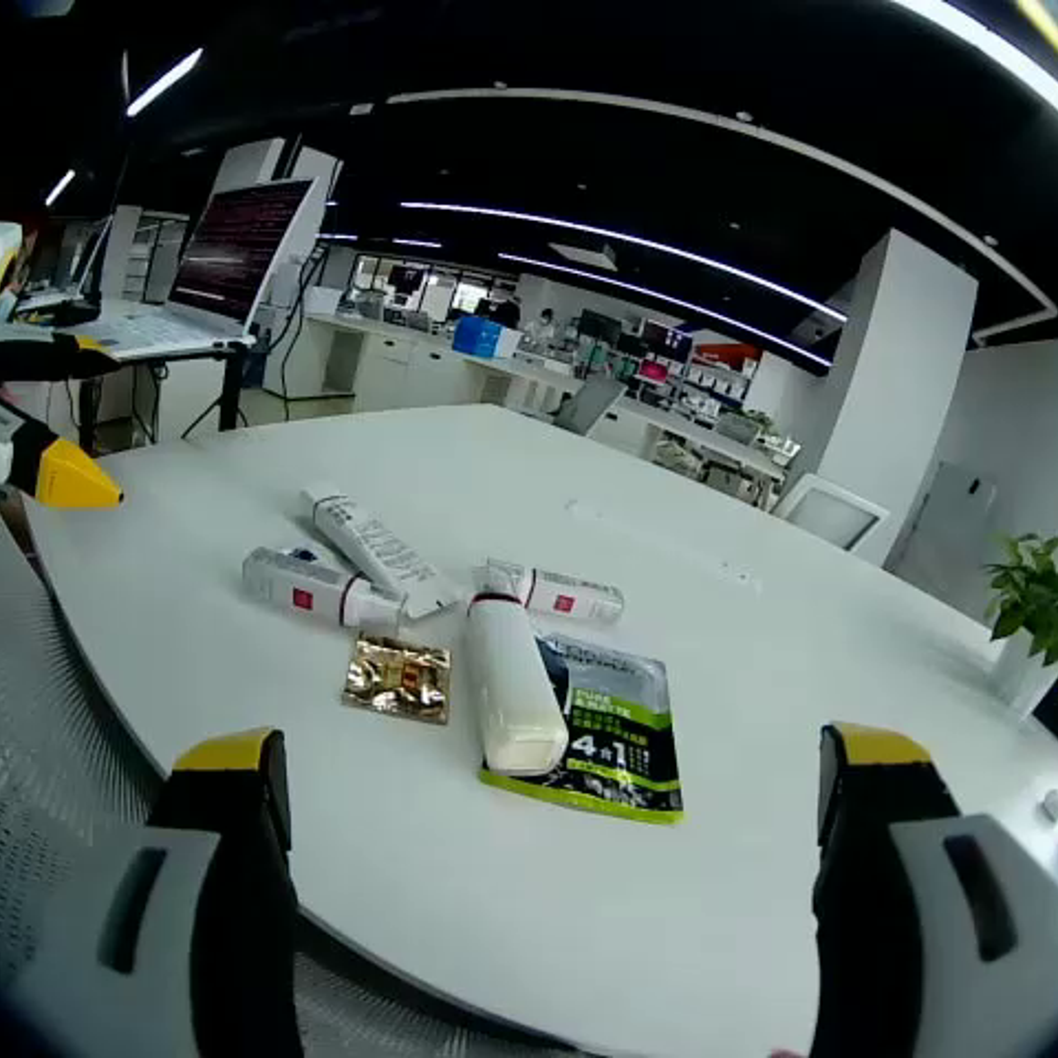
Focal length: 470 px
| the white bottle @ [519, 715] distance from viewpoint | 21.9 centimetres |
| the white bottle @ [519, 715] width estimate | 3.9 centimetres |
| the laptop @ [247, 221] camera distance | 46.6 centimetres |
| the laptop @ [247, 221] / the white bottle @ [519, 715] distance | 74.8 centimetres |
